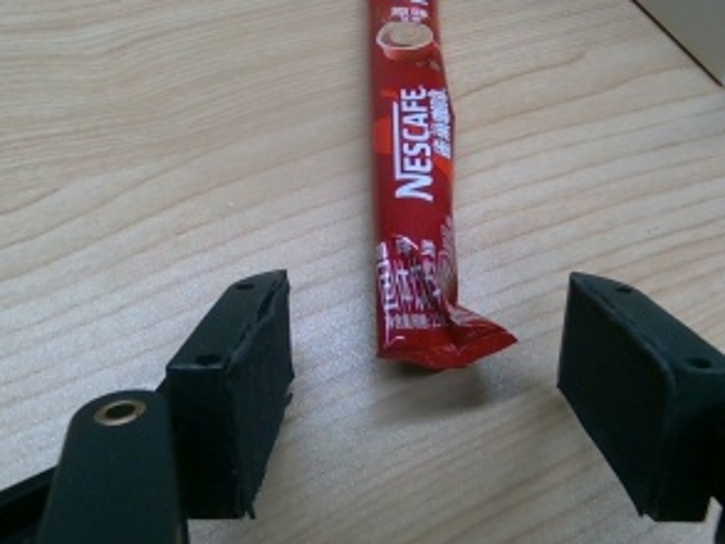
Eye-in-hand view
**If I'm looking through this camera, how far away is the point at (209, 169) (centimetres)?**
14 cm

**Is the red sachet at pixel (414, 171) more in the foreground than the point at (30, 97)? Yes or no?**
yes

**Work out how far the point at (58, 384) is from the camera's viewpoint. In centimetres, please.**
11 cm

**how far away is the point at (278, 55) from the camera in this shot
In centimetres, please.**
16 cm

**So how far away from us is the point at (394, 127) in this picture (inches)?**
5 in

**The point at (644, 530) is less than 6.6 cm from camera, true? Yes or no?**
no

